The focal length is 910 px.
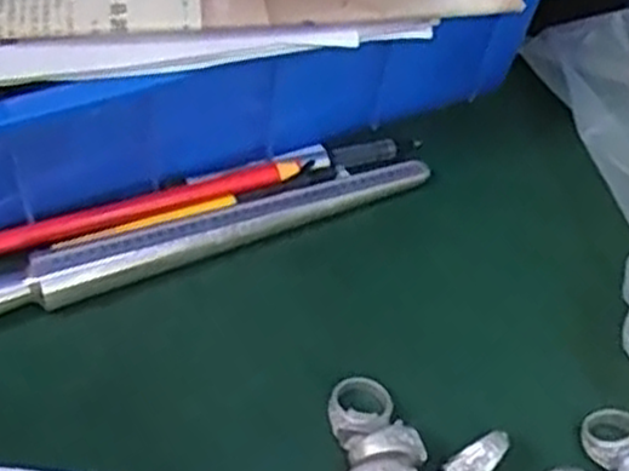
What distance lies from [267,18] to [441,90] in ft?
0.427

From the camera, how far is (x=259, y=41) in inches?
13.07

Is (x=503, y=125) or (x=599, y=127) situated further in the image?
(x=503, y=125)

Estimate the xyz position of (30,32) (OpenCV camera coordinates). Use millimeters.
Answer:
(-104, -74, 327)

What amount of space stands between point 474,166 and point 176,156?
0.465 ft

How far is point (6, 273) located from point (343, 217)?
14.6cm

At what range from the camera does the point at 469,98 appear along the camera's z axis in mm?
449

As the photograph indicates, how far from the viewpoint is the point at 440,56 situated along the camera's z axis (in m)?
0.398

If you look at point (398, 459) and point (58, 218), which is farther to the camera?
point (58, 218)

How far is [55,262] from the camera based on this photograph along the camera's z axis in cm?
36.2

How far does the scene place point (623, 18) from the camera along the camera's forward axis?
0.393 m

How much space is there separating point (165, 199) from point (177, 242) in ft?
0.076

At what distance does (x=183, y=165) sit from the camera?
40.2cm

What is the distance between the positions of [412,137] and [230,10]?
5.40 inches

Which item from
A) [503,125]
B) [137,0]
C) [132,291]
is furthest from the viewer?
[503,125]

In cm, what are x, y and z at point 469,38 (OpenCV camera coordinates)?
(6.8, -8.7, 39.6)

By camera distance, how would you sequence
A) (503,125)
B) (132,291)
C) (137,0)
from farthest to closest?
(503,125) > (132,291) > (137,0)

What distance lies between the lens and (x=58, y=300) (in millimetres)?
368

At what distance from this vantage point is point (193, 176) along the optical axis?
40.3 centimetres

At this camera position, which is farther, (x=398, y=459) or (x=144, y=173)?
(x=144, y=173)

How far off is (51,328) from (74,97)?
9.8 centimetres

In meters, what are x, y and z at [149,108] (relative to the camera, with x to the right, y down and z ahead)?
(-0.070, -0.054, 0.383)

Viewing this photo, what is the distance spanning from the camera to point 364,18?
33.7 cm
